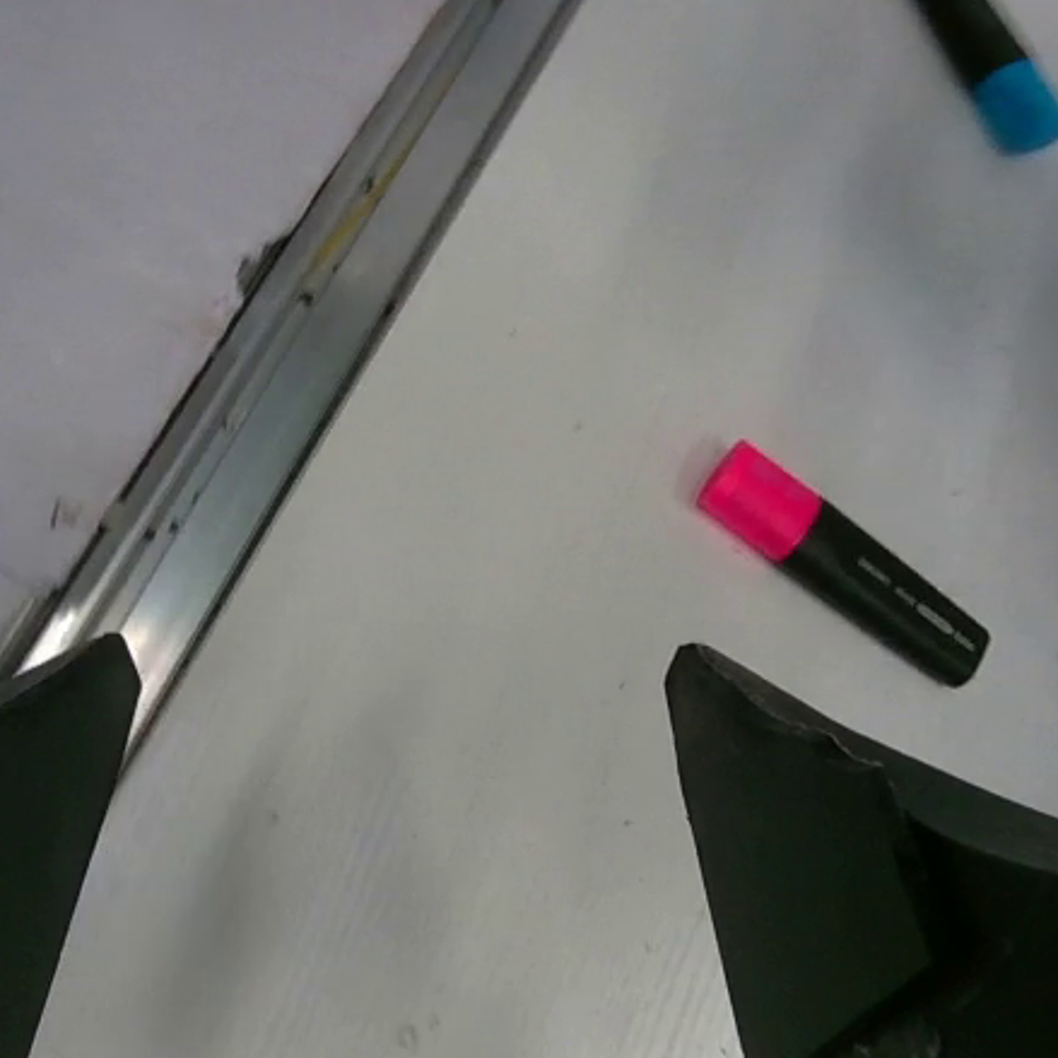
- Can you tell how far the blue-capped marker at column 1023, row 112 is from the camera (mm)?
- 368 mm
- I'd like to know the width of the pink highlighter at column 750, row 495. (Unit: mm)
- 24 mm
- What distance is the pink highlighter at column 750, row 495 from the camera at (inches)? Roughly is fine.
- 12 in
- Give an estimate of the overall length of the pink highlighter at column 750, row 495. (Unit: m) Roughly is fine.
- 0.11 m
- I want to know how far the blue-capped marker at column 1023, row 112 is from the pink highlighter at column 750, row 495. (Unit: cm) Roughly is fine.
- 22 cm
